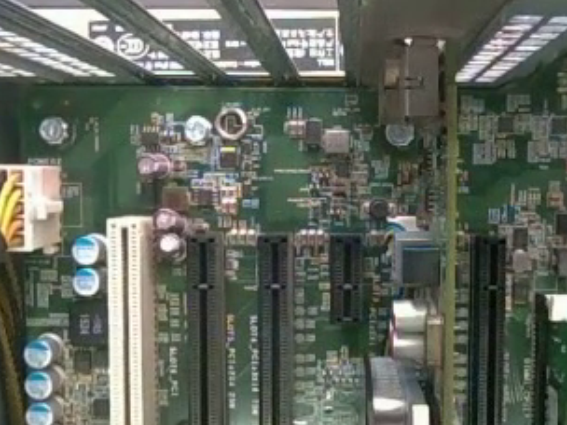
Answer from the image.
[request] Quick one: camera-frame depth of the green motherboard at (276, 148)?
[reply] 0.215 metres.
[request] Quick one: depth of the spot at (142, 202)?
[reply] 0.220 metres.
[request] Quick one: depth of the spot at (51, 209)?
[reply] 0.212 metres.
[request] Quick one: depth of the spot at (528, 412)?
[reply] 0.210 metres.
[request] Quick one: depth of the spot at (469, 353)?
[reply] 0.210 metres.
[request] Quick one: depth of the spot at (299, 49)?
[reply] 0.214 metres.
